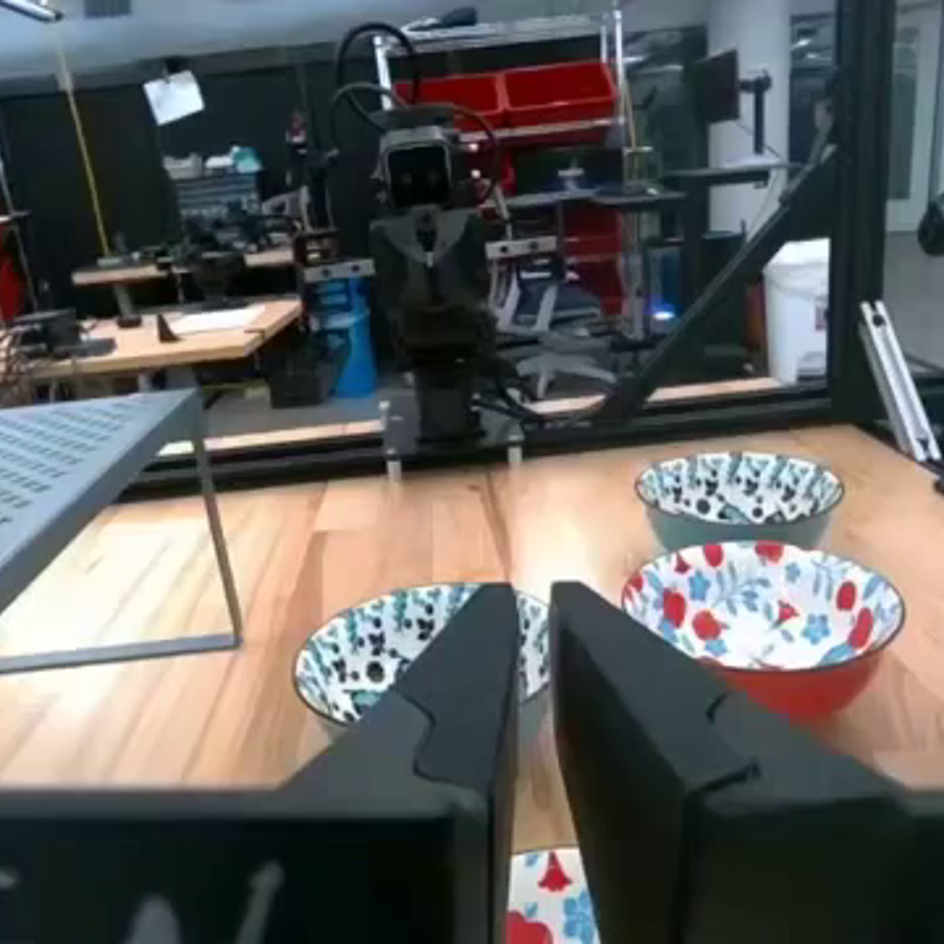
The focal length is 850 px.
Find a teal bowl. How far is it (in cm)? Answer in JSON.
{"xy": [719, 496], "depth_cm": 53.9}
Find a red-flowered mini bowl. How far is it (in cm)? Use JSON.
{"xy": [777, 612], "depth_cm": 42.5}
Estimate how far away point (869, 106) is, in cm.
67.1
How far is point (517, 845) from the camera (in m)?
0.331
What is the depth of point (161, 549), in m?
0.662
